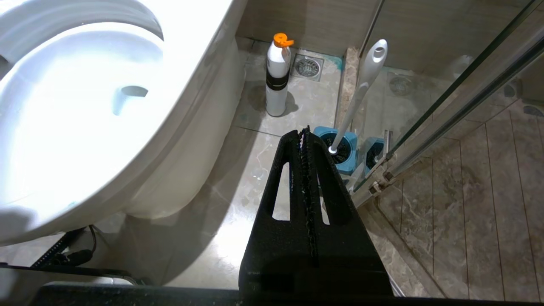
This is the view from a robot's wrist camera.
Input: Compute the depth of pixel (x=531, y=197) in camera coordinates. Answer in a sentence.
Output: The camera is 72.3 centimetres from pixel (x=531, y=197).
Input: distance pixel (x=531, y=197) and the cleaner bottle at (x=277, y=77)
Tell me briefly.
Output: Roughly 75.1 centimetres.
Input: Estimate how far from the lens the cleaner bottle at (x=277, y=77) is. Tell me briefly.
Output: Approximately 66.5 centimetres.
